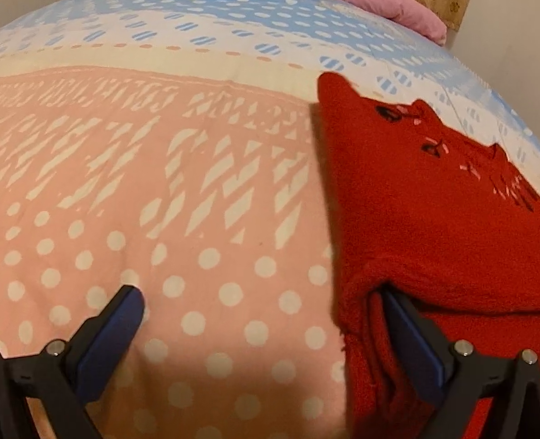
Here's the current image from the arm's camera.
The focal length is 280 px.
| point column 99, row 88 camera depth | 6.9 inches |
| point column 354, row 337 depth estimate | 4.1 inches |
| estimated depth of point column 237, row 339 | 3.8 inches |
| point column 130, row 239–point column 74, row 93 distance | 6.2 inches |
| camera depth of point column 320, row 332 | 4.1 inches |
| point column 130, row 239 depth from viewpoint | 4.5 inches |
